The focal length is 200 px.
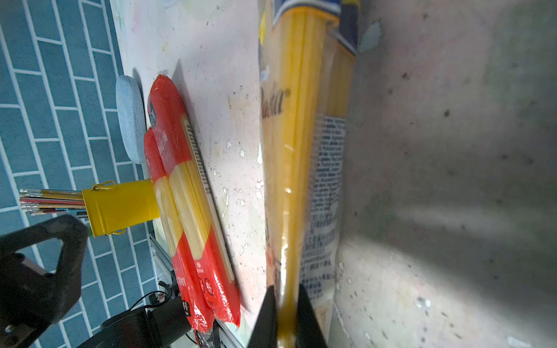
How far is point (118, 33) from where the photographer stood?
1.463ft

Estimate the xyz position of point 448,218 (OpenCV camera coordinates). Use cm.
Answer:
(7.6, 1.9, 8.6)

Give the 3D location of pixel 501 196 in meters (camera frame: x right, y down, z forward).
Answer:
(0.085, 0.008, 0.073)

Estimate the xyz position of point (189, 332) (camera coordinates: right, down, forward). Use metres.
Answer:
(-0.157, 0.261, 0.342)

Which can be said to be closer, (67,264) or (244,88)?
(67,264)

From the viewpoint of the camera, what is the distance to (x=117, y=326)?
0.951 feet

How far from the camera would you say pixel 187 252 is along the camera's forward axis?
28.5cm

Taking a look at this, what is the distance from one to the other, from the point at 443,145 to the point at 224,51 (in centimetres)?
18.0

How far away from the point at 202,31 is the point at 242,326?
12.71 inches

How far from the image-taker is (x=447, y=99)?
0.265ft

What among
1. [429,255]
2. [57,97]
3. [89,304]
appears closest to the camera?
[429,255]

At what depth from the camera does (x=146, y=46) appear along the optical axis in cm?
33.0

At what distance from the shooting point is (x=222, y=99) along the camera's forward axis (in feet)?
0.648

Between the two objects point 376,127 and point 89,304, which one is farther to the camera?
point 89,304

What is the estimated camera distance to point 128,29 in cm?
38.7

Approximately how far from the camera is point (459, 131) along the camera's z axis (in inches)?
3.13

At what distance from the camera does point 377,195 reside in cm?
10.6

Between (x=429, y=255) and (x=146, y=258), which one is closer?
(x=429, y=255)

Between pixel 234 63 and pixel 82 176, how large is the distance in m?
0.539

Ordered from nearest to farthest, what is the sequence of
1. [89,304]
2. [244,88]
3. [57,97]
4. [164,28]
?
1. [244,88]
2. [164,28]
3. [57,97]
4. [89,304]

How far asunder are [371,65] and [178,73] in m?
0.247

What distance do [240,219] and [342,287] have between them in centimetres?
11.8

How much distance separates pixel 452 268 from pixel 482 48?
0.279 feet
